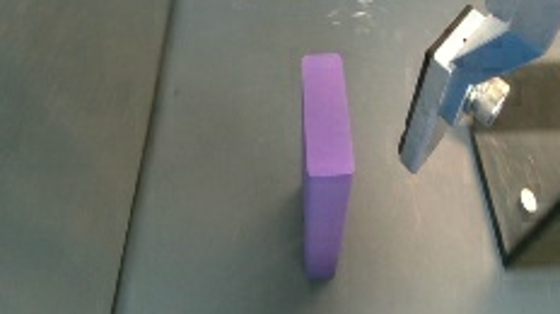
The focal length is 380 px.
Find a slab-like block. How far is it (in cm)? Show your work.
Location: (327, 136)
Edge pixels: (306, 166), (354, 166)
Span in pixels = 354 − 306 = 48 px
Physical span ≈ 2.1 cm
Distance = focal length × physical span / span in pixels = 380 × 2.1 / 48 = 16.6 cm
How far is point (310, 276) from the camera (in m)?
0.242
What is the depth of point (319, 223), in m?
0.192
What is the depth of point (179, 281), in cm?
24.2
